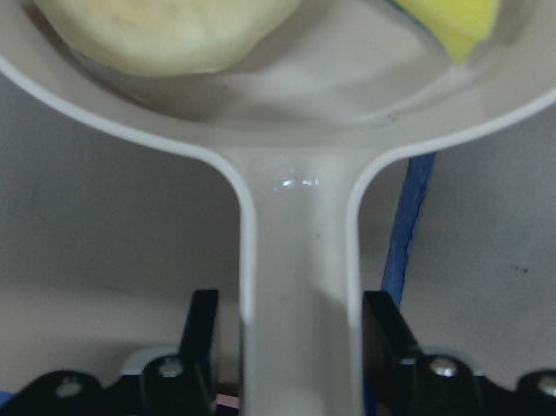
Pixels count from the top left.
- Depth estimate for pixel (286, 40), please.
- 8.0 inches
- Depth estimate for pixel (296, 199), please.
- 5.8 inches
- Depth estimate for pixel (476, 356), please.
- 9.8 inches
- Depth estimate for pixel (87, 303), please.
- 9.3 inches
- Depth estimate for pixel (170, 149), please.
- 6.2 inches
